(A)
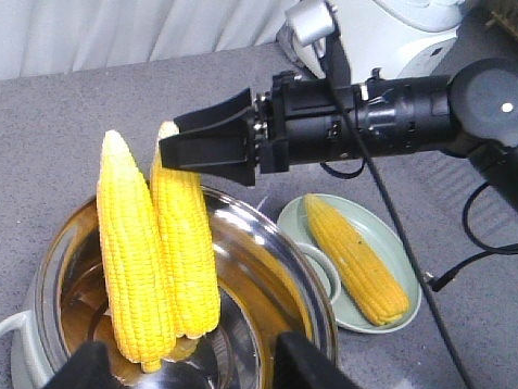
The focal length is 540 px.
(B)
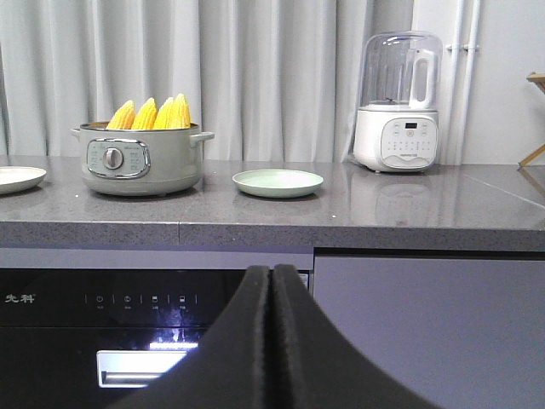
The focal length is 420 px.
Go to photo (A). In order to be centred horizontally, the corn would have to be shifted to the left.
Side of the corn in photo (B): left.
